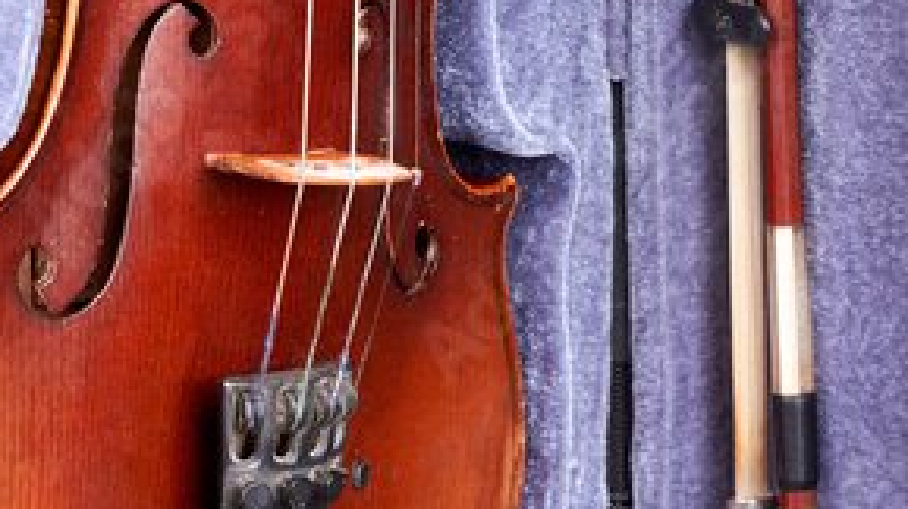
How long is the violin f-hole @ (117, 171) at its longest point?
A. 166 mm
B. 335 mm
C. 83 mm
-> C. 83 mm
